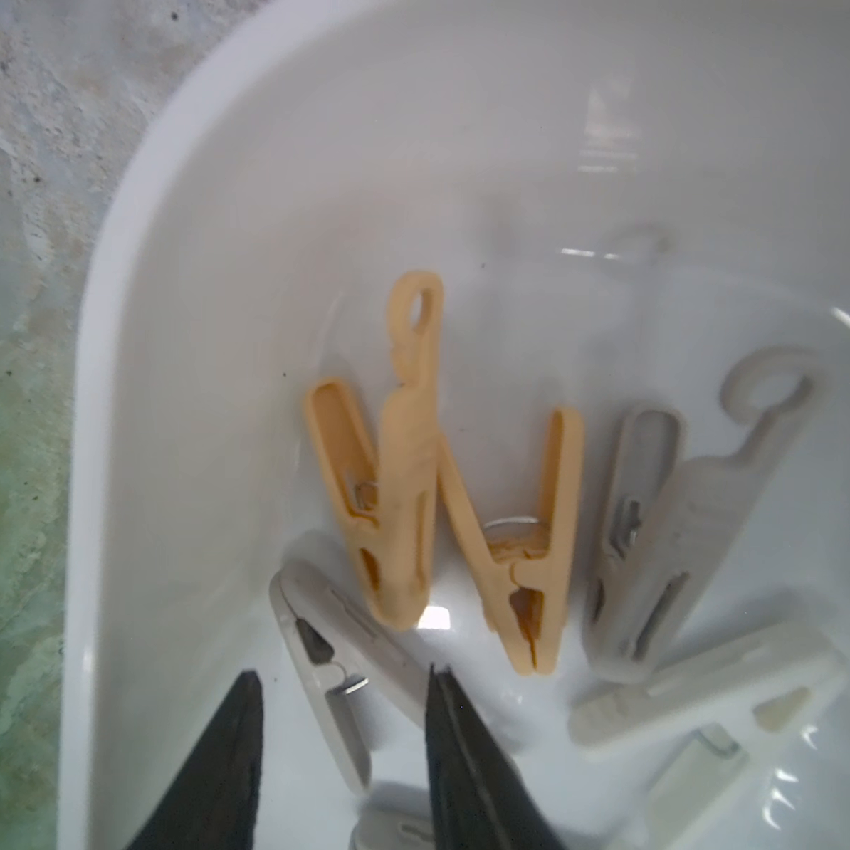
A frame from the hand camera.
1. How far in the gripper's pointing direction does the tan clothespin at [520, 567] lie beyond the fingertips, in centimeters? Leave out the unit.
2
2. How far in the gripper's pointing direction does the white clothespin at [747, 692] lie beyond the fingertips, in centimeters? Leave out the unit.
1
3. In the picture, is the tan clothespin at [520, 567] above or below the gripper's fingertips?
above
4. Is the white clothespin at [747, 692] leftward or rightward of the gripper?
right
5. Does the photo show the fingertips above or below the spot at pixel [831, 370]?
below
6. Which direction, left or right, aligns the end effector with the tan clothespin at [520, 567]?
right
